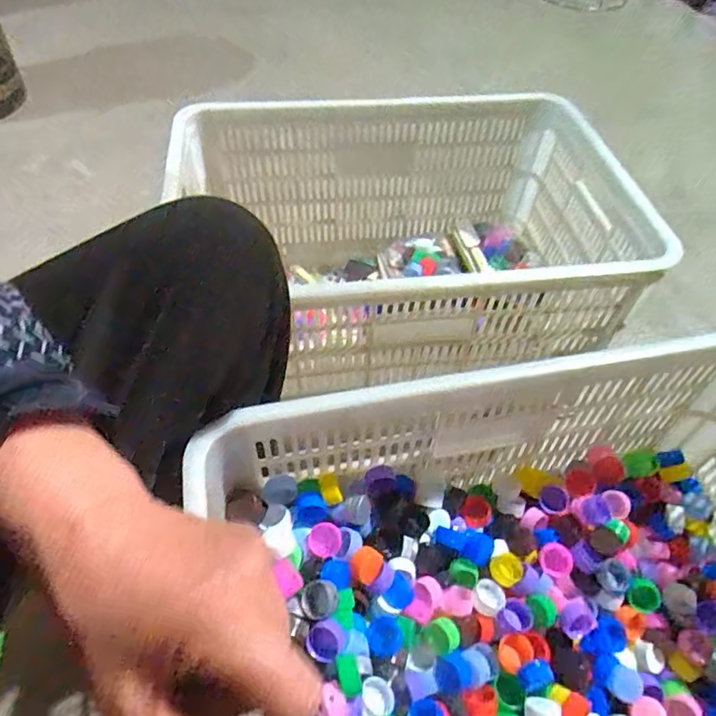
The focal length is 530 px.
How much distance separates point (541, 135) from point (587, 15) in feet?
4.455

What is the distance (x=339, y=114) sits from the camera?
0.810m

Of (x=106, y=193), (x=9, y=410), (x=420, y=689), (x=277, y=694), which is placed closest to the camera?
(x=277, y=694)

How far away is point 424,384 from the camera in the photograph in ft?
1.626

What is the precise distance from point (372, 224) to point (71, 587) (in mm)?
846

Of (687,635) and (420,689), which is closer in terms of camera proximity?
(420,689)

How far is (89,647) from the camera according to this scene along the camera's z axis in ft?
0.652

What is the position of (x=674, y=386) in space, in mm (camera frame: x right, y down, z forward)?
(343, 31, 578)

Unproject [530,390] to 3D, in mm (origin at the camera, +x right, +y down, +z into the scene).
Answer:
(167, 31, 518)

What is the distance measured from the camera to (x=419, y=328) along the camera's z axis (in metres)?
0.656

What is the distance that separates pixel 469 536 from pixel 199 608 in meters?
0.434

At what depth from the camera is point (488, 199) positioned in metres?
0.948

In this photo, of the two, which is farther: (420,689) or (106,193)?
(106,193)

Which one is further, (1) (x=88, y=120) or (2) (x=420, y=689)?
(1) (x=88, y=120)

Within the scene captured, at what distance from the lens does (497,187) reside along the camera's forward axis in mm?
926

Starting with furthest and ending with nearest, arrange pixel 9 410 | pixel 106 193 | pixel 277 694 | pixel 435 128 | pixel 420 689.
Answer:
pixel 106 193 > pixel 435 128 > pixel 420 689 > pixel 9 410 > pixel 277 694

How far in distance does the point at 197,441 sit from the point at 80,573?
0.760 ft

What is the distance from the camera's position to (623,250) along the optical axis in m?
0.711

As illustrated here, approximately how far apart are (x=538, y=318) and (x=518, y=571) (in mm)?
296

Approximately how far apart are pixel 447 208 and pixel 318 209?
24.0 centimetres

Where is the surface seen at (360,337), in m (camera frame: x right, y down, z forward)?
(0.003, -0.025, 0.659)

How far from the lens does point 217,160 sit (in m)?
0.853

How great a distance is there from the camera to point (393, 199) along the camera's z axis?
0.925 metres
